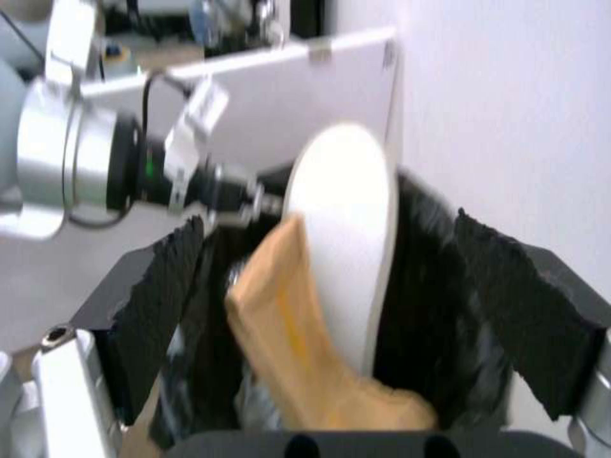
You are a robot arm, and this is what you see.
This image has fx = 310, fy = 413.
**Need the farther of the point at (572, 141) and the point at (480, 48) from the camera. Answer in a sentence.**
Between the point at (572, 141) and the point at (480, 48), the object deeper in the scene is the point at (480, 48).

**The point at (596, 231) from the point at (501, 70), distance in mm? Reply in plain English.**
Straight-line distance, the point at (596, 231) to the point at (501, 70): 192 mm.

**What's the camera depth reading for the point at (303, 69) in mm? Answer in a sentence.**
The range from the camera to the point at (303, 69) is 567 mm.

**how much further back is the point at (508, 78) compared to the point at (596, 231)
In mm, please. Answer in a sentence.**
The difference in camera distance, the point at (508, 78) minus the point at (596, 231), is 69 mm.

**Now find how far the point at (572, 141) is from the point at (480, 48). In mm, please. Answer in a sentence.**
The estimated distance from the point at (572, 141) to the point at (480, 48) is 165 mm.

